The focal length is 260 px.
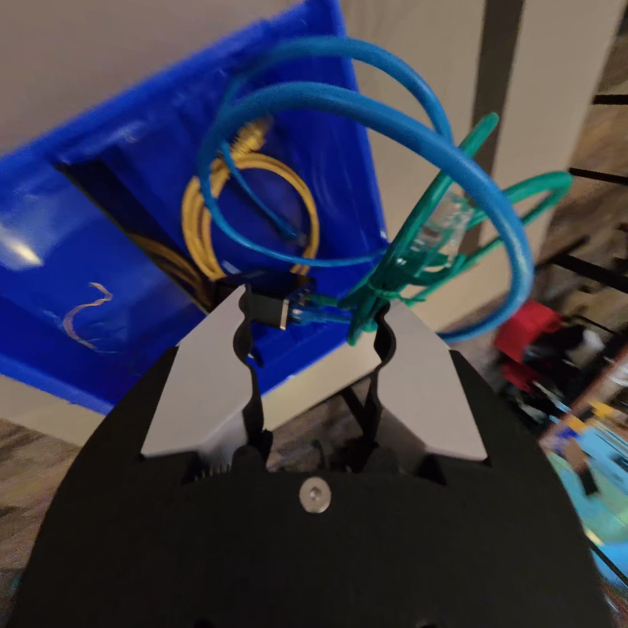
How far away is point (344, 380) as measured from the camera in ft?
1.572

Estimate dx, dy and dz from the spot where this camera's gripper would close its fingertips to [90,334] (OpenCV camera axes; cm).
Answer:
(-21.1, 3.4, 9.5)

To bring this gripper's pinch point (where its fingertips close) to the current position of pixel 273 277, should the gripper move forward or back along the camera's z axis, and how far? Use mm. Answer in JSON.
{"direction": "forward", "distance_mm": 86}

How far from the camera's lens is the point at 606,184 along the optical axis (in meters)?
1.664

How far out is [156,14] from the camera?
0.523ft

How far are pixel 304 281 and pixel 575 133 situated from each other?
0.433m

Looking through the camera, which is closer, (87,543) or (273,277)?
(87,543)

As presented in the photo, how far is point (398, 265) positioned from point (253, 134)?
0.544ft

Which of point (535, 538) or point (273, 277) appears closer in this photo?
point (535, 538)

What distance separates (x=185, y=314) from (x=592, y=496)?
3604 millimetres

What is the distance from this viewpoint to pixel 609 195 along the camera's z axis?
1754 millimetres

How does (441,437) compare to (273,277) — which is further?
(273,277)

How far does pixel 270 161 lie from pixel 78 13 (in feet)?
0.412

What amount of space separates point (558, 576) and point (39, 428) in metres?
0.425

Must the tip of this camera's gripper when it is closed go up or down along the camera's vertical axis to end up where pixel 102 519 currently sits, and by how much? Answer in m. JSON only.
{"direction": "down", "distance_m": 0.053}

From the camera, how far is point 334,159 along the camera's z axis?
0.600ft

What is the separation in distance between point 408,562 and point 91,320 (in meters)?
0.297

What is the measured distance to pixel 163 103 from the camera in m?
0.141

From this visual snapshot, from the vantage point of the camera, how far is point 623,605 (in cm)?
384.0

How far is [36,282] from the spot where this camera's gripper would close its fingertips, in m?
0.227

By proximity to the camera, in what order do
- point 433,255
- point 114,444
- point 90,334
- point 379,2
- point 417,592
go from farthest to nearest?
point 90,334, point 379,2, point 433,255, point 114,444, point 417,592

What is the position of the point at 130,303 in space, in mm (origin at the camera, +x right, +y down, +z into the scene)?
(-172, -10, 246)

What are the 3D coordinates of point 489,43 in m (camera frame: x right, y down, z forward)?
(0.161, -0.249, 0.243)

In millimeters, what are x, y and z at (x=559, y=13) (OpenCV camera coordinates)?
(234, -287, 251)

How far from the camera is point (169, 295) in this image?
25.6cm

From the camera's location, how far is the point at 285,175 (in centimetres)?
22.1

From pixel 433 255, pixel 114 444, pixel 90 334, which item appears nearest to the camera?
pixel 114 444
